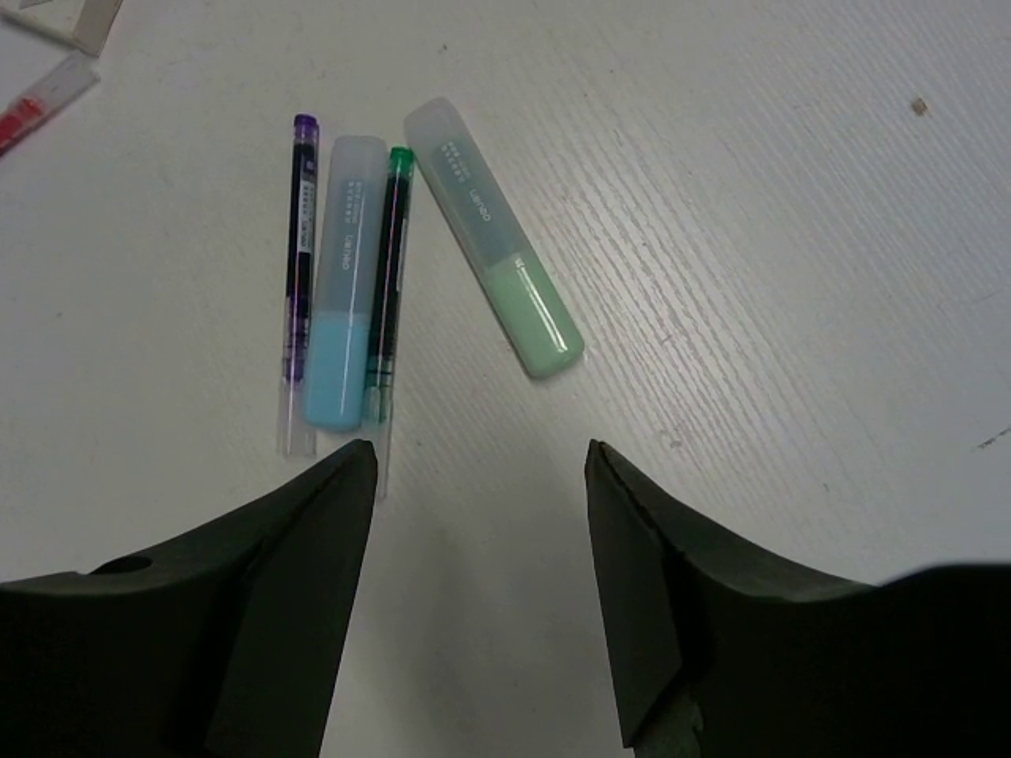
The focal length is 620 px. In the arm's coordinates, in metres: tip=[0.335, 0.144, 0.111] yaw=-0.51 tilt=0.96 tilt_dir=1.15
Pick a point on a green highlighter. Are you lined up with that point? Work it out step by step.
Green highlighter: at (539, 324)
Going straight down, the gripper lands at: (518, 447)
Offset right in the picture ≈ 0.009 m
Offset up in the picture ≈ 0.046 m
Picture right, in the arm's axes = (cos(yaw), sin(yaw)) = (cos(-0.51), sin(-0.51)) = (0.873, -0.488)
Picture up, in the arm's axes = (-sin(yaw), cos(yaw)) = (0.488, 0.873)
Move = offset right × picture right + offset up × picture up = 0.009 × (0.873, -0.488) + 0.046 × (0.488, 0.873) = (0.030, 0.036) m
Goal = tip + move = (0.335, 0.144) + (0.030, 0.036) = (0.365, 0.180) m
Length of the move = √(0.030² + 0.036²) = 0.047 m
Lined up (within 0.02 m)? 0.047 ≥ 0.02, so no
